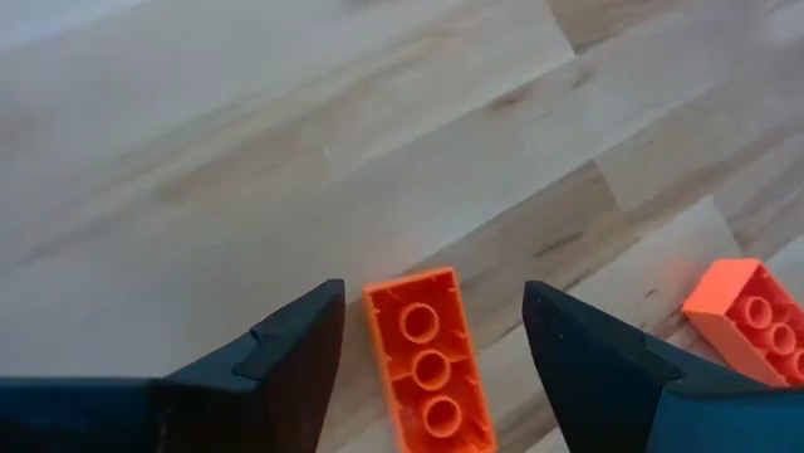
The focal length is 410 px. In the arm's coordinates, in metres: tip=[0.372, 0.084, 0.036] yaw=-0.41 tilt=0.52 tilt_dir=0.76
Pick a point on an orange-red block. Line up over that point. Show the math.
Orange-red block: at (415, 306)
Spot straight below the gripper: (416, 297)
Error right in the image ≈ 0.000 m
Error up in the image ≈ -0.002 m
Image right, in the arm's axes = (cos(yaw), sin(yaw)) = (cos(-0.41), sin(-0.41)) = (0.917, -0.399)
Image up, in the arm's axes = (-sin(yaw), cos(yaw)) = (0.399, 0.917)
Move = error right × image right + error up × image up = 0.000 × (0.917, -0.399) + (-0.002) × (0.399, 0.917) = (-0.001, -0.002) m
New position = tip + move = (0.372, 0.084) + (-0.001, -0.002) = (0.371, 0.082) m
Distance to move = √((-0.001)² + (-0.002)²) = 0.002 m
Lined up before the move (within 0.02 m)? 0.002 < 0.02, so yes
